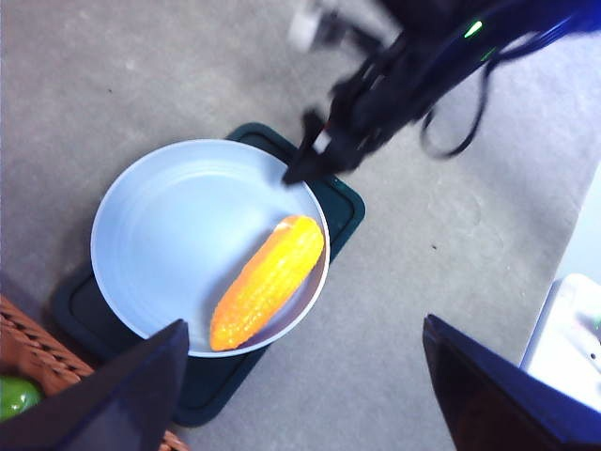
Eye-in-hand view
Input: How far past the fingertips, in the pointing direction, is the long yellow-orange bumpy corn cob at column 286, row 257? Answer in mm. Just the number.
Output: 222
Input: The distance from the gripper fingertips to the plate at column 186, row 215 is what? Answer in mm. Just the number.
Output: 309
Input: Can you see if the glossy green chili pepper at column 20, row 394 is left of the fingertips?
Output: Yes.
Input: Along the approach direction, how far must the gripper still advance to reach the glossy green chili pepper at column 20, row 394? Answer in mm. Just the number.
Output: 120
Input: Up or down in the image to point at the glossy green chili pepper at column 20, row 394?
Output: down
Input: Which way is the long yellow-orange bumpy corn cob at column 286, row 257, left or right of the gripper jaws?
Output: left
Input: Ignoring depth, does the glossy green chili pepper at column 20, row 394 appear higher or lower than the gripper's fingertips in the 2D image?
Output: Lower.
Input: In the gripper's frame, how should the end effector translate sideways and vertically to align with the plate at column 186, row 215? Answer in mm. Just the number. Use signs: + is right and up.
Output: -117, -62
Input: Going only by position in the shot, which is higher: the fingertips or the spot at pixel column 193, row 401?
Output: The fingertips.
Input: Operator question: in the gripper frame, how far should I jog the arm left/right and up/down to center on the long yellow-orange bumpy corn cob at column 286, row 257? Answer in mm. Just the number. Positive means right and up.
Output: -19, -80
